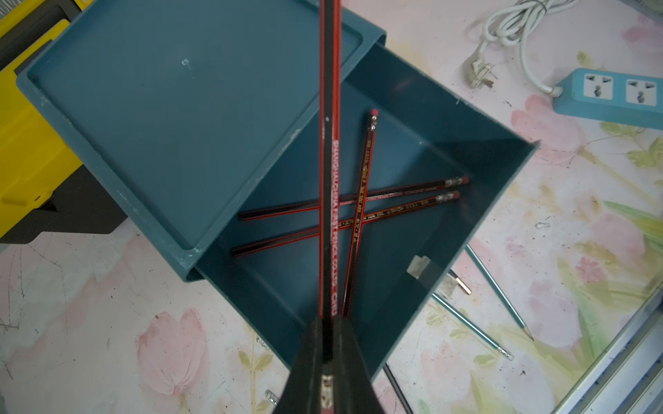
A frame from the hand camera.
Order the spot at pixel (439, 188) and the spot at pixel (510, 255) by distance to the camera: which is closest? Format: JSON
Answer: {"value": "spot at pixel (439, 188)"}
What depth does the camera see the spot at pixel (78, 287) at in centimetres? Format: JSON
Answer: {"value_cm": 38.0}
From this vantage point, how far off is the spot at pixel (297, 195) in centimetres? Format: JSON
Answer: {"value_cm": 20.4}
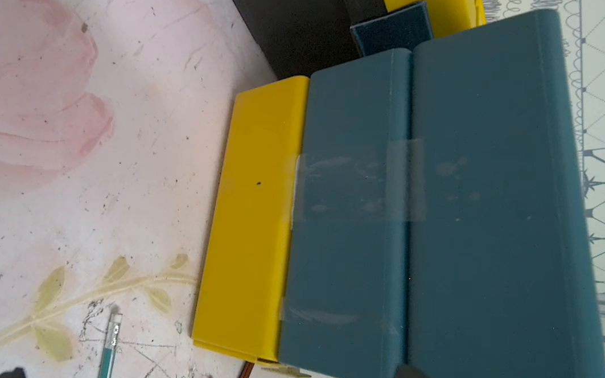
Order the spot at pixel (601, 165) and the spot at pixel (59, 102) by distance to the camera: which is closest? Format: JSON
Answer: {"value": "spot at pixel (59, 102)"}
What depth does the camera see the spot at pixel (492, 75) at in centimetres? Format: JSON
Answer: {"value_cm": 24.9}
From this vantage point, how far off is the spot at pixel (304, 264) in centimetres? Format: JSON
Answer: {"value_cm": 25.6}
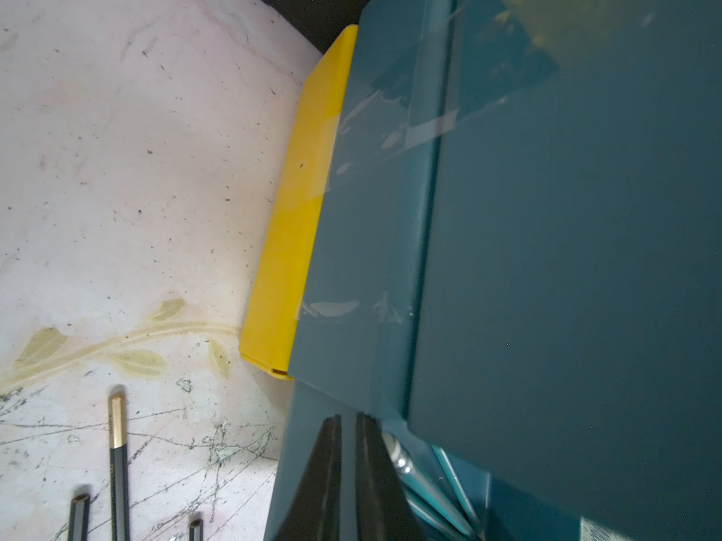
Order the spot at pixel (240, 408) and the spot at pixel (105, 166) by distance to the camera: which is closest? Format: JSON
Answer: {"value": "spot at pixel (105, 166)"}
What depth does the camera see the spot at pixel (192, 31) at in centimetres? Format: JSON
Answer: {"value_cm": 20.2}
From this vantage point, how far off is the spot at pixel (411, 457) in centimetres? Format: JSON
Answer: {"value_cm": 18.9}
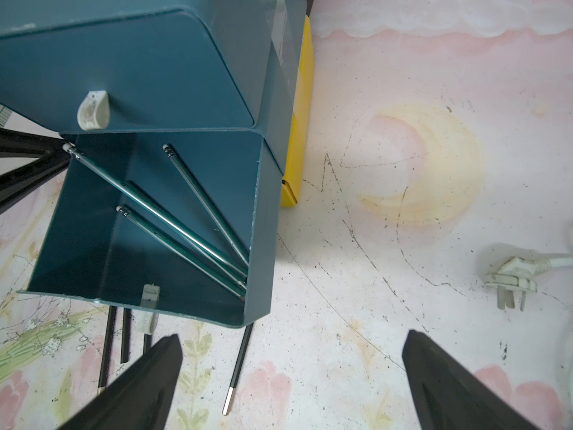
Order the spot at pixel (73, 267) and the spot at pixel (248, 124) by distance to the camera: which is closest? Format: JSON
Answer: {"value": "spot at pixel (248, 124)"}
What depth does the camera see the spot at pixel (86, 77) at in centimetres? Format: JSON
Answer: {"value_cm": 13.3}
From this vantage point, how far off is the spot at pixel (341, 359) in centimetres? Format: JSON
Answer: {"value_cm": 24.7}
